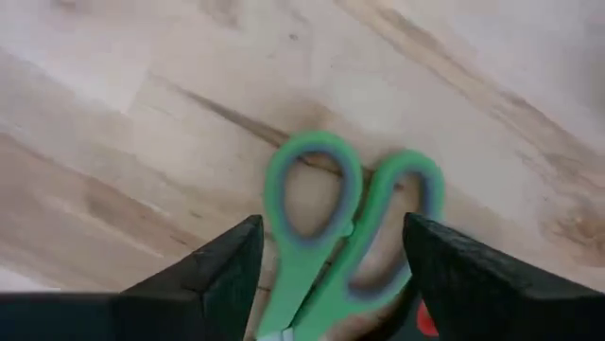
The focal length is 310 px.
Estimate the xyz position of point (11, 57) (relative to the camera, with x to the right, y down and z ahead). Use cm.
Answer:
(-11.2, -4.4, 11.6)

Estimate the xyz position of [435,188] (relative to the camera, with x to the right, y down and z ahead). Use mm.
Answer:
(55, 7, 128)

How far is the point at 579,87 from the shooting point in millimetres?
126

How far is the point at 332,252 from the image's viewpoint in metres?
0.13

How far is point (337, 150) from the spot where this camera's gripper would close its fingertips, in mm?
30

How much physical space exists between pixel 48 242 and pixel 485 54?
0.645 feet

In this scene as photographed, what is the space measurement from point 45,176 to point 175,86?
2.57 inches

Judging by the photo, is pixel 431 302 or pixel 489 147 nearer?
pixel 431 302

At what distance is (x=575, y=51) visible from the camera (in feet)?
0.40

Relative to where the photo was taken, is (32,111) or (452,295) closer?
(452,295)

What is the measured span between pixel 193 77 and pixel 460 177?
0.12m

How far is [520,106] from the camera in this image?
12.6cm

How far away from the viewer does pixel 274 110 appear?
0.402 feet

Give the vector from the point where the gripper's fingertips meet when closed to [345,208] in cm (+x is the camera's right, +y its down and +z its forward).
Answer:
(0.7, -0.3, 1.6)

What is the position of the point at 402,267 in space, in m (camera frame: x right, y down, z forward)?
(0.044, 0.042, 0.135)

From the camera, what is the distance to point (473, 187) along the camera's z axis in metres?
0.13

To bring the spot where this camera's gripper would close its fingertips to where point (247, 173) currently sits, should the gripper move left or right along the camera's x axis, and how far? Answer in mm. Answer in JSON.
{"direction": "left", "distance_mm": 34}

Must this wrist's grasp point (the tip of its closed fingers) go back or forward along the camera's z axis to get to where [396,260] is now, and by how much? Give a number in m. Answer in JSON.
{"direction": "forward", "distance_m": 0.026}

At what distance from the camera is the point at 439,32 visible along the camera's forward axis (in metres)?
0.12

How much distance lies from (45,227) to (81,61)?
0.07m

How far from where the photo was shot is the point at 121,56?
0.386 feet

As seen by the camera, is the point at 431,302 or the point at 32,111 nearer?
the point at 431,302

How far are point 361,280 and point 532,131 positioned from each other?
0.10m

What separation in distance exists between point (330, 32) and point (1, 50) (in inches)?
4.96

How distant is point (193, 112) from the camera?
0.12m
